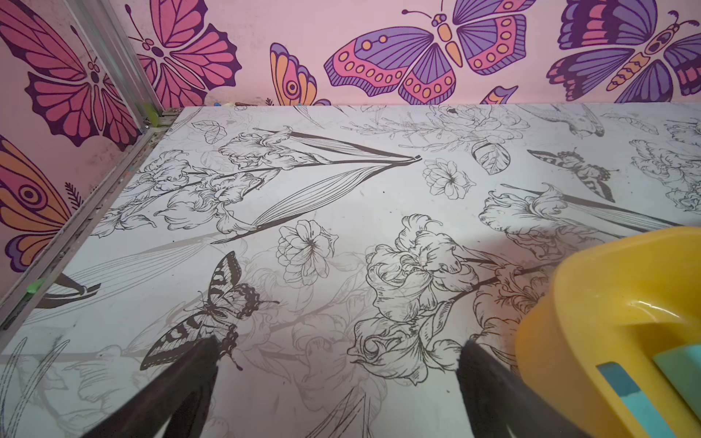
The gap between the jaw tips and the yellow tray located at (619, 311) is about 0.22 metres.
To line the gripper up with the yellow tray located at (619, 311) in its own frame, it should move 0.20 metres right and 0.05 metres down.
